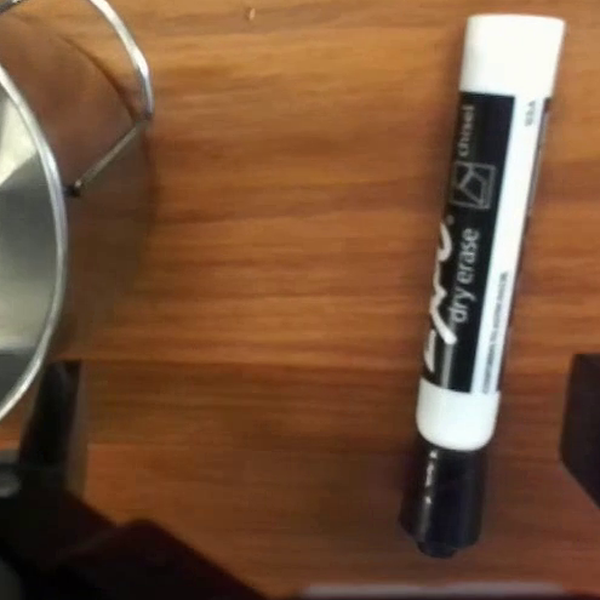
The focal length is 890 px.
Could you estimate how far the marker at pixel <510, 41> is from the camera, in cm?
18.2 centimeters
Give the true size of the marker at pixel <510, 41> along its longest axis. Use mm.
124 millimeters
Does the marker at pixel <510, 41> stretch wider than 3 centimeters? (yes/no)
no
